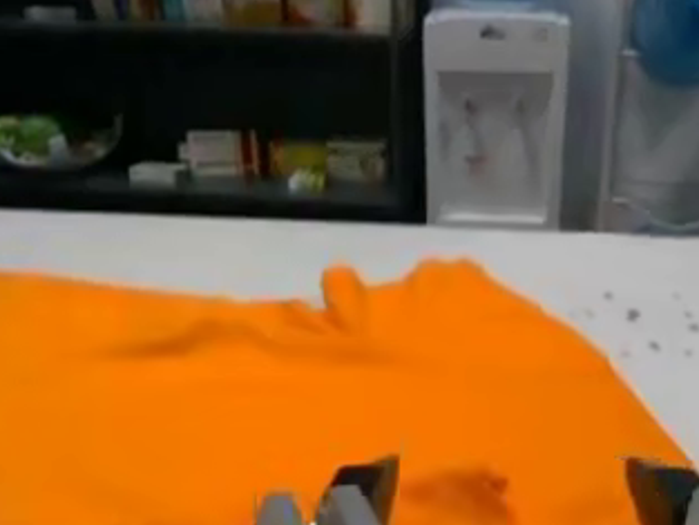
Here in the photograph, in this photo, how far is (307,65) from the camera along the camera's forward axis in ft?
6.415

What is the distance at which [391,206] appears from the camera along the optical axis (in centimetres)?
174.8

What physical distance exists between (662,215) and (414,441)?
5.610 ft

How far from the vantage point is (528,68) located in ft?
4.810

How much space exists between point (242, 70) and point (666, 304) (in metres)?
1.688

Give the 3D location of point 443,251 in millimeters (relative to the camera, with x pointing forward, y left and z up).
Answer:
(589, -77, 9)

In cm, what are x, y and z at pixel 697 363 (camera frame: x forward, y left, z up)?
(40.6, -20.7, -6.0)

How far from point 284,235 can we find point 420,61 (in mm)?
1290

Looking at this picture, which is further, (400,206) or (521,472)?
(400,206)

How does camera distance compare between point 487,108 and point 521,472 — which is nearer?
point 521,472

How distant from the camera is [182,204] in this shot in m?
1.903

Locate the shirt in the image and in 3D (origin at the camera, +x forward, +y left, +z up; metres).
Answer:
(161, 427), at (0.393, 0.094, -0.085)

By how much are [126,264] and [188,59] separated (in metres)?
1.542

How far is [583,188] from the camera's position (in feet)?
6.162

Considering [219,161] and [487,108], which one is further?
[219,161]

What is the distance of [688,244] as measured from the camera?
0.571 metres

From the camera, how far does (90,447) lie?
382 millimetres

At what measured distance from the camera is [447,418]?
0.376m
